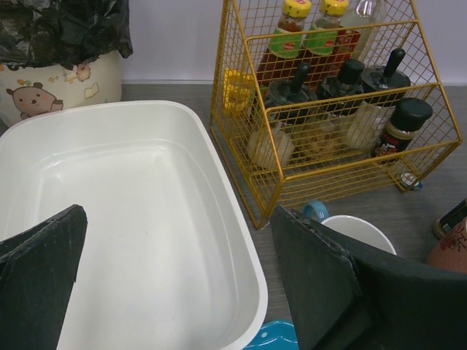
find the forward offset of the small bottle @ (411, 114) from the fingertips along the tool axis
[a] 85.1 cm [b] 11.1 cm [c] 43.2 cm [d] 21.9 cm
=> d
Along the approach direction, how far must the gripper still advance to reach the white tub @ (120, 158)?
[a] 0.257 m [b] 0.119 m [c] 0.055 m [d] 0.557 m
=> a
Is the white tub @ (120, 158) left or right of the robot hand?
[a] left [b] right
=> a
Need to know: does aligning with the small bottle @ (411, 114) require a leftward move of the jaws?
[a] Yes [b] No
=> b
